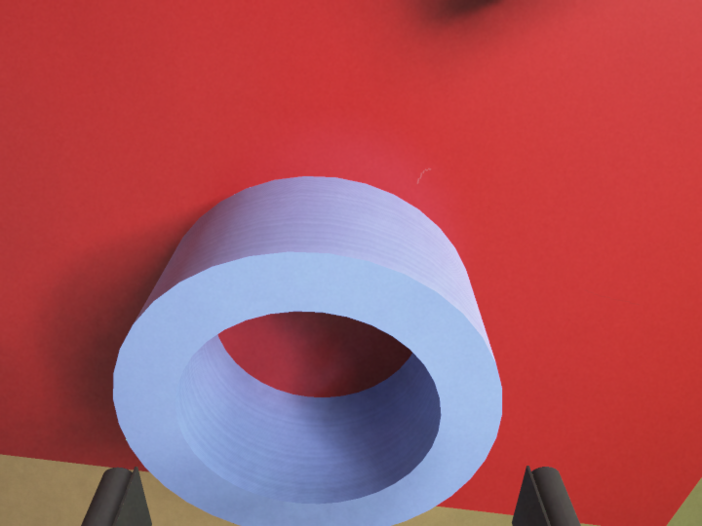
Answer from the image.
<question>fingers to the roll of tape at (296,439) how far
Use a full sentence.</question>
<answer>From the end effector fingertips to the roll of tape it is 80mm.</answer>
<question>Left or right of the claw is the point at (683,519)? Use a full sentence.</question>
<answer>Aligning the TCP with the point at (683,519) requires a shift to the right.</answer>
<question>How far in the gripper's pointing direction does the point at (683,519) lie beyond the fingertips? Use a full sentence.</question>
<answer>Along the tool axis, the point at (683,519) sits beyond the tool tip by 79mm.</answer>
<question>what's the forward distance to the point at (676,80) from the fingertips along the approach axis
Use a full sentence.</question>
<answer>In the gripper's forward direction, the gap from the tips to the point at (676,80) measures 80mm.</answer>
